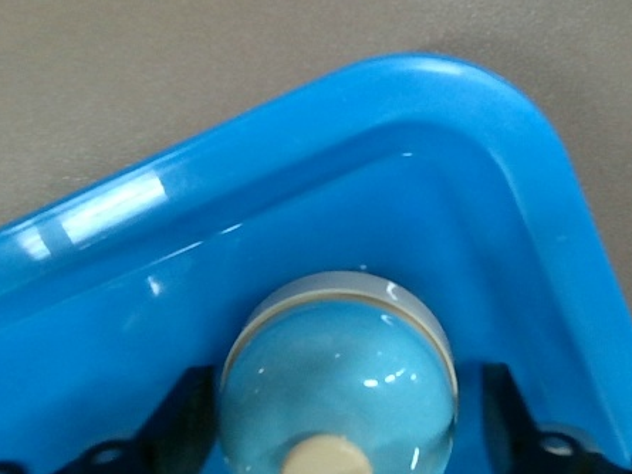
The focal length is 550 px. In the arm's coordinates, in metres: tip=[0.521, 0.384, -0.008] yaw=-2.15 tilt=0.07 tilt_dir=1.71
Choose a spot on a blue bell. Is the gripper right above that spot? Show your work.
Blue bell: pixel (338, 393)
Where the gripper would land: (347, 382)
Offset right in the picture ≈ 0.004 m
Offset up in the picture ≈ 0.024 m
Picture right, in the arm's axes = (cos(yaw), sin(yaw)) = (cos(-2.15), sin(-2.15)) = (-0.547, -0.837)
Picture up, in the arm's axes = (-sin(yaw), cos(yaw)) = (0.837, -0.547)
Move = offset right × picture right + offset up × picture up = 0.004 × (-0.547, -0.837) + 0.024 × (0.837, -0.547) = (0.018, -0.016) m
New position = tip + move = (0.521, 0.384) + (0.018, -0.016) = (0.539, 0.368) m
Distance to move = √(0.018² + (-0.016)²) = 0.024 m
Lined up (within 0.02 m)? 0.024 ≥ 0.02, so no
